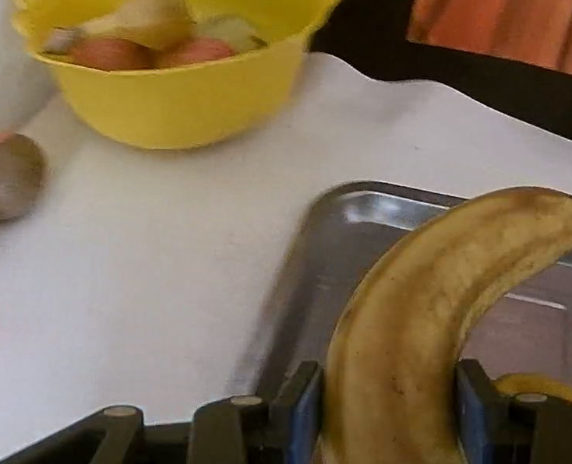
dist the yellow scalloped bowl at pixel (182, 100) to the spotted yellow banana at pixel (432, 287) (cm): 20.6
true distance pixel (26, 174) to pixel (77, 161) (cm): 5.6
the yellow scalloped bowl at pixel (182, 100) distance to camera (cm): 30.7
